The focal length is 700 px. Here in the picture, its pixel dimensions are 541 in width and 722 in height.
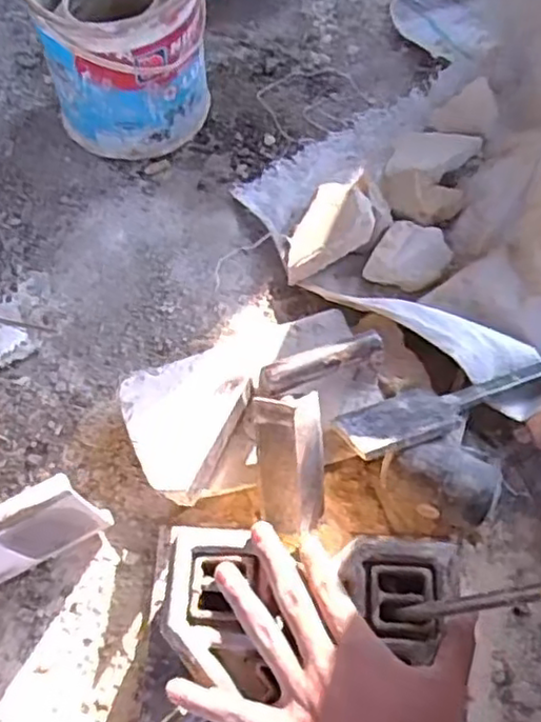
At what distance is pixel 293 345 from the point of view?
663 mm

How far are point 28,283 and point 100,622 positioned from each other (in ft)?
1.150

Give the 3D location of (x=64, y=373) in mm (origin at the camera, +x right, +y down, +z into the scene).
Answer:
(-203, 12, 691)

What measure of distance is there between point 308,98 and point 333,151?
9.4 cm

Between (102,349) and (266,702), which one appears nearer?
(266,702)

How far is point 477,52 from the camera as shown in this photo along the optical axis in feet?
2.870

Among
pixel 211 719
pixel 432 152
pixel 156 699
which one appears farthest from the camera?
pixel 432 152

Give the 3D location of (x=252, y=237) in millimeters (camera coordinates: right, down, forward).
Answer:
(-20, -136, 767)

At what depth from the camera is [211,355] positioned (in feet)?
2.192

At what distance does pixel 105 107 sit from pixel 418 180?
33.9 centimetres

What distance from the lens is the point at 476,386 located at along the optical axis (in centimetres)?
62.9

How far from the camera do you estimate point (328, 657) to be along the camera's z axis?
1.425 feet

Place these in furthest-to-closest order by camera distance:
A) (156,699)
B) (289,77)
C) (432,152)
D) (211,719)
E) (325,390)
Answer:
(289,77), (432,152), (325,390), (156,699), (211,719)

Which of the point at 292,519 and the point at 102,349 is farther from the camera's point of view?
the point at 102,349

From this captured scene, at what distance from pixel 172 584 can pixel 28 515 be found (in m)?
0.120

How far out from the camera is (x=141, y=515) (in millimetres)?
626

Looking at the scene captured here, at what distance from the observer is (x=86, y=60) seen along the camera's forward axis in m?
0.671

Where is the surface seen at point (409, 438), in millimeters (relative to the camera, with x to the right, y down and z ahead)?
(114, 63, 579)

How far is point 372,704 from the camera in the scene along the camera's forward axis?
0.412 metres

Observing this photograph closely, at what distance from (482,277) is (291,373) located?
0.230 meters

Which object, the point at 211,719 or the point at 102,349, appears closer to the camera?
the point at 211,719

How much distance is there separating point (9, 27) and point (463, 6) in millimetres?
590

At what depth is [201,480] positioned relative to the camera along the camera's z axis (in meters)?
0.585
